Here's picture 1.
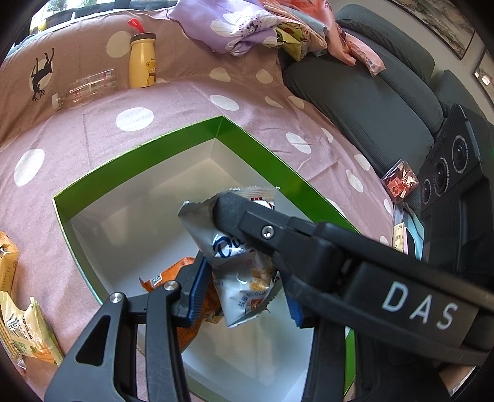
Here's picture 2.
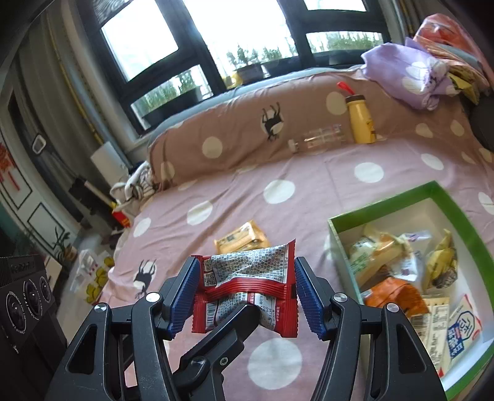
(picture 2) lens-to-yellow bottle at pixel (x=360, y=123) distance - 40.1 cm
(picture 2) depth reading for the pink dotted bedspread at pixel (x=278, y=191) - 39.8 cm
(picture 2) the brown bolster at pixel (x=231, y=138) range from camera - 53.9 cm
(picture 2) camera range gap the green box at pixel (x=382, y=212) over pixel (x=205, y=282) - 8.2 cm
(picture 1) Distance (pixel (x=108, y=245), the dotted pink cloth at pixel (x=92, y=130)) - 19.5 cm
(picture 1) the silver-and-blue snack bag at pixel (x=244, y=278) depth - 9.4 cm
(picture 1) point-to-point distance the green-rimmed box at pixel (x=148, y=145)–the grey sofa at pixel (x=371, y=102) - 70.6 cm
